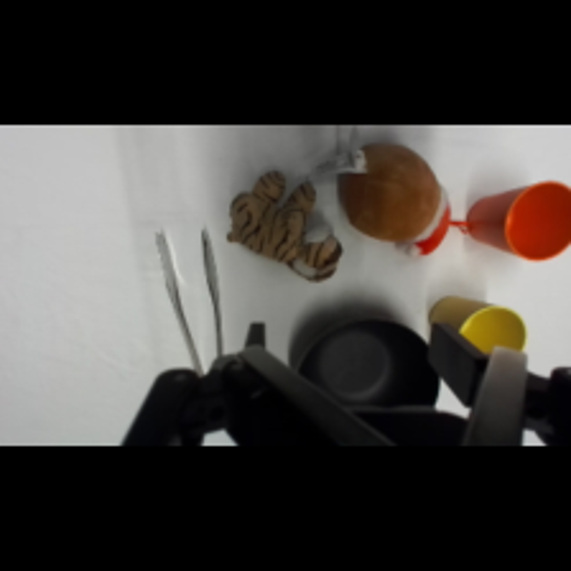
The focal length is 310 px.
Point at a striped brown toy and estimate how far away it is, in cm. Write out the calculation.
Pixel: (271, 230)
Endpoints: (238, 197), (341, 248)
Apparent size = √((341 - 238)² + (248 - 197)²) = 115 px
Actual size ≈ 12.3 cm
Distance = focal length × actual size / apparent size = 310 × 12.3 / 115 = 33.2 cm
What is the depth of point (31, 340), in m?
0.397
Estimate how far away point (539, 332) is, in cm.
43.6
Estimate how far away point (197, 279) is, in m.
0.390
